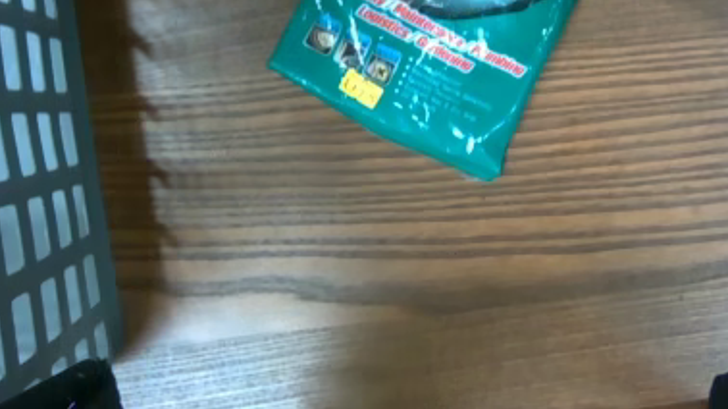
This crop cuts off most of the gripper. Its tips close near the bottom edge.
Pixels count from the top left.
> Relative to the hand, does the packet seen at x=443, y=6 fall on the left or right?
Right.
> If the hand keeps moving straight where it points, how far until the fingertips are level with the packet seen at x=443, y=6?
26.8 cm.
